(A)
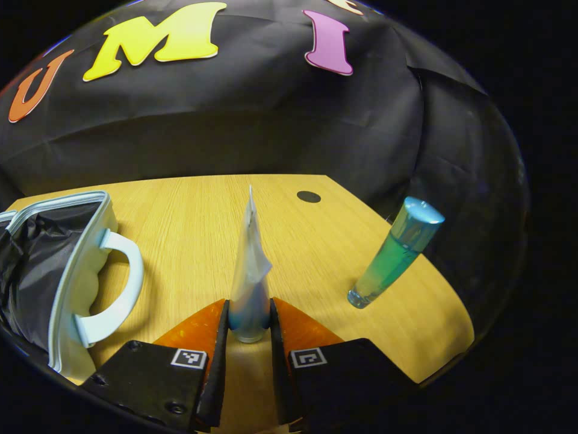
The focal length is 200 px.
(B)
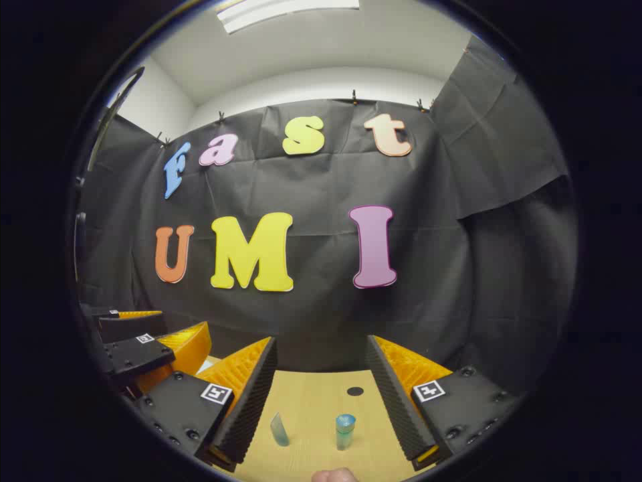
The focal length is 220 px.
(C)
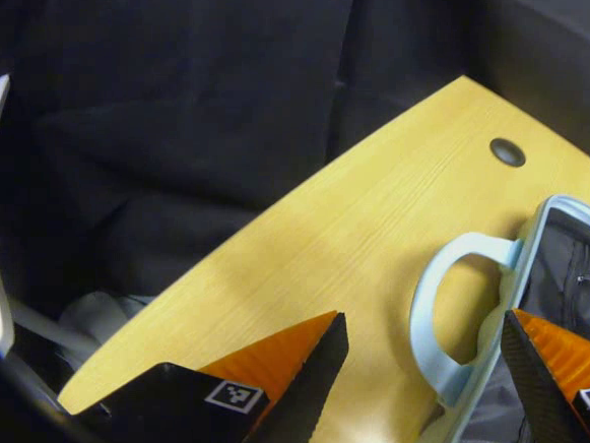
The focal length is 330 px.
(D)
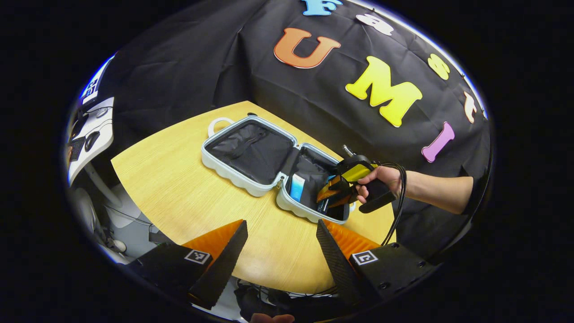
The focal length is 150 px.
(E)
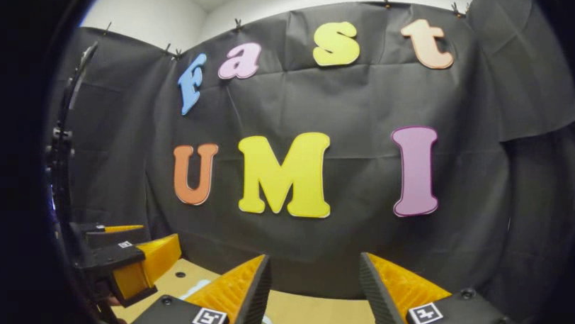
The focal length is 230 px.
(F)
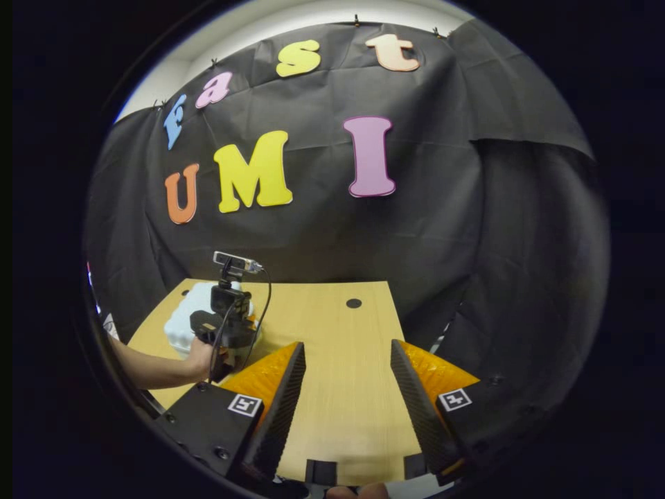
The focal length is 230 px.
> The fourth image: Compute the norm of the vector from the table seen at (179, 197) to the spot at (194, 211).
2.1 inches
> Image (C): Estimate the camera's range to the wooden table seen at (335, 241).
9.9 inches
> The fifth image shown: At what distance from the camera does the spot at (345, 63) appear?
33.9 inches
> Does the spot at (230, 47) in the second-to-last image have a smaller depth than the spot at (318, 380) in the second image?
no
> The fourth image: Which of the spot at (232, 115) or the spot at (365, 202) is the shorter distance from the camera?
the spot at (365, 202)
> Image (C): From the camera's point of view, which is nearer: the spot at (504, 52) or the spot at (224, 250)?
the spot at (224, 250)
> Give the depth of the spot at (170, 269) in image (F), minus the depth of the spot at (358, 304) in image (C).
34.0 inches
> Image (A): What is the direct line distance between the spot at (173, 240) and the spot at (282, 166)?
13.2 inches
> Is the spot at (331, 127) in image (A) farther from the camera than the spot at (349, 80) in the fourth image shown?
no
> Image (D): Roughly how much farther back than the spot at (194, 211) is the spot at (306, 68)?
11.4 inches
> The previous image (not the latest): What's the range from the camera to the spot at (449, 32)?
27.8 inches
